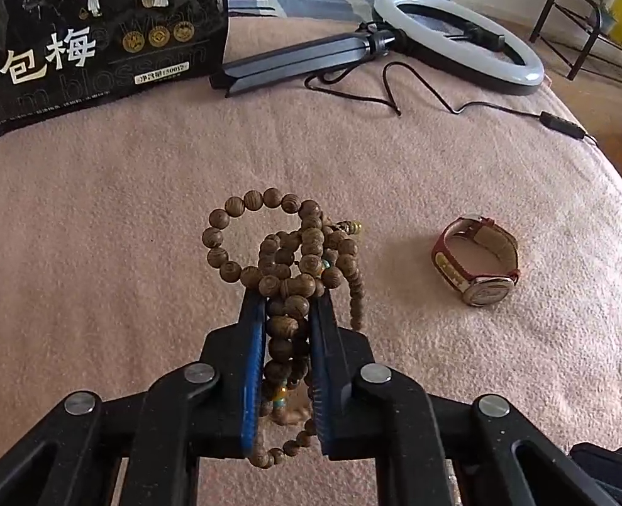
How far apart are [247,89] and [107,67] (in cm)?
11.1

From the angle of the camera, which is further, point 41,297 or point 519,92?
point 519,92

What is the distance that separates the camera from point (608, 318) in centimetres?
23.6

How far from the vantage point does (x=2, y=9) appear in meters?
0.156

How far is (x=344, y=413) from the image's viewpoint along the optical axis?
7.4 cm

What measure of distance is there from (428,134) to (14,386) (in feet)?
1.113

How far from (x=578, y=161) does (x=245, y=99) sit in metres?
0.351

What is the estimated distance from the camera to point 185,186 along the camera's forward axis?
9.01 inches

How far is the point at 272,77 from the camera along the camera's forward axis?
28.7 cm

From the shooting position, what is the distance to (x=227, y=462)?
15.3 centimetres

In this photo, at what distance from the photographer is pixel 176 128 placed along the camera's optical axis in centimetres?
25.4

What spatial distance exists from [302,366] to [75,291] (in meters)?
0.139

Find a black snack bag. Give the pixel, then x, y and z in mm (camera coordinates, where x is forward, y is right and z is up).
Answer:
(75, 17), at (194, -162, 158)

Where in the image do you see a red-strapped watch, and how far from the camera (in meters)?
[477, 259], 0.242 meters

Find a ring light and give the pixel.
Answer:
(460, 42)

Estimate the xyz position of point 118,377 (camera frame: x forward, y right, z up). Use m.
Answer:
(0.161, -0.089, -0.062)

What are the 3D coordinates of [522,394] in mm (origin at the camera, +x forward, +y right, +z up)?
(194, 124, -87)

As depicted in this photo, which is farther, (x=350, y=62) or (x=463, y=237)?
(x=350, y=62)

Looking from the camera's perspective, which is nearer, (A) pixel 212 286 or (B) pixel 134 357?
(B) pixel 134 357

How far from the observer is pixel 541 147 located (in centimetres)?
33.9
